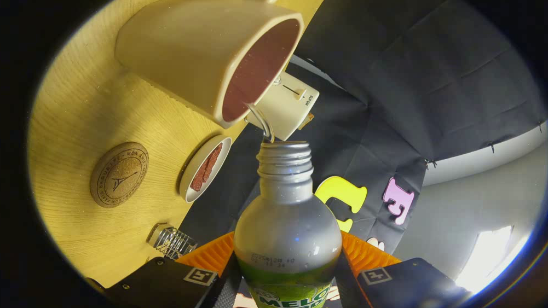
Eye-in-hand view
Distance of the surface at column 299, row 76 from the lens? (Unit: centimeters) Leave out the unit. 88.1
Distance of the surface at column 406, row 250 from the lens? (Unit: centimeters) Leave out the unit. 161.2
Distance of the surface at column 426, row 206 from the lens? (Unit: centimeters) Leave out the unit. 184.9
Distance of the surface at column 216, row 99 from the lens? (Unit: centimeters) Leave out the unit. 6.0
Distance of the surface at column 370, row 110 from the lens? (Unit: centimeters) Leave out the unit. 95.2
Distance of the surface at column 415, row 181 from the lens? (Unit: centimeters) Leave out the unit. 96.8
